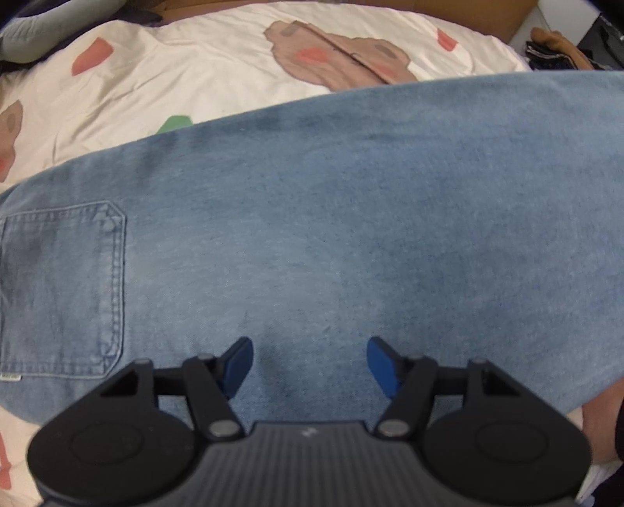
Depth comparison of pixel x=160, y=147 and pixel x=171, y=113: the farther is pixel x=171, y=113.
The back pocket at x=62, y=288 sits 0.184 metres from the camera.
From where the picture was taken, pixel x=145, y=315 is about 0.191 metres away.
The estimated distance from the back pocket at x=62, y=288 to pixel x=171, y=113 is 0.216 metres.
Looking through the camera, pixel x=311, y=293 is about 0.190 metres away.
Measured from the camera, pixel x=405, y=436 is 0.059 metres away.
